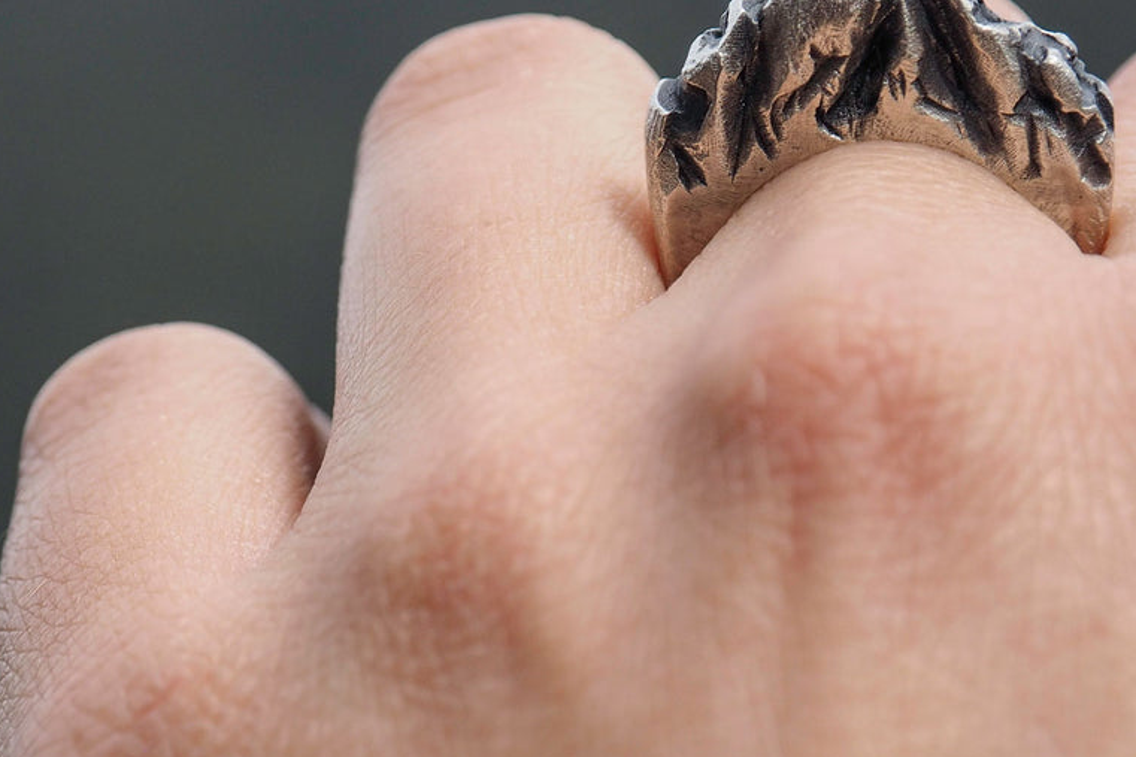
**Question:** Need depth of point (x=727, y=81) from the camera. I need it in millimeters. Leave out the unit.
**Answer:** 125

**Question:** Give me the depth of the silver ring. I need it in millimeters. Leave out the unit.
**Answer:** 124

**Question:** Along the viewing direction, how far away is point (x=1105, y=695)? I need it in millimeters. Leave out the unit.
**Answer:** 104

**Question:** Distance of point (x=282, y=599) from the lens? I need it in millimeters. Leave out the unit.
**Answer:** 119

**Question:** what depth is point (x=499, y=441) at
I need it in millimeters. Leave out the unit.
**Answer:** 117

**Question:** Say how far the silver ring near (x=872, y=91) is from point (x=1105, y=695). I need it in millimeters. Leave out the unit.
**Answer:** 33

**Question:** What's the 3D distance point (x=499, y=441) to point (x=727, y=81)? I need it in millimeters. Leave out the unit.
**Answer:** 22

